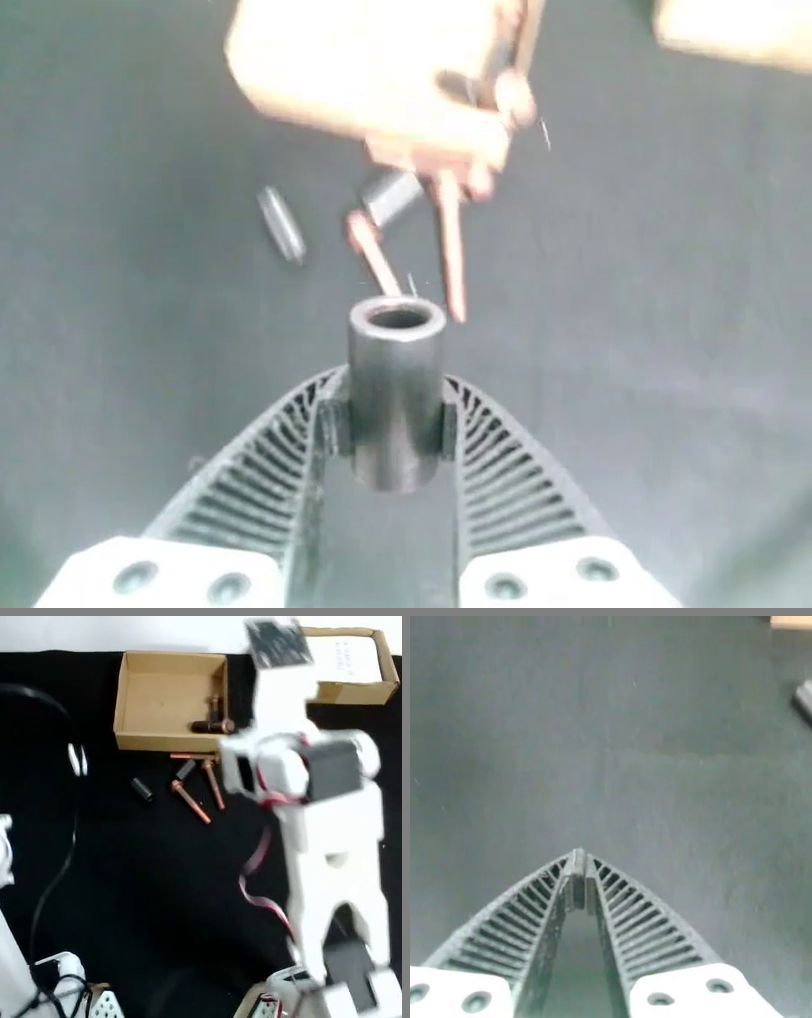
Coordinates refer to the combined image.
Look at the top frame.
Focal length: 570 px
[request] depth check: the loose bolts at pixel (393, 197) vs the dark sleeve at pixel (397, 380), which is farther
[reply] The loose bolts.
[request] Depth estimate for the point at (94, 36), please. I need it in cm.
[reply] About 36.4cm.
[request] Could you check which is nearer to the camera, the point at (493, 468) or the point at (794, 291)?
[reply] The point at (493, 468).
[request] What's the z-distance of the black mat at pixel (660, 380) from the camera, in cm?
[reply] About 31.0cm.
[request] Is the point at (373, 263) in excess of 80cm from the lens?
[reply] No.
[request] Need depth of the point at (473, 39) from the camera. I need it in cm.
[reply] About 34.4cm.
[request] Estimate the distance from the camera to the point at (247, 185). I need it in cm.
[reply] About 34.1cm.
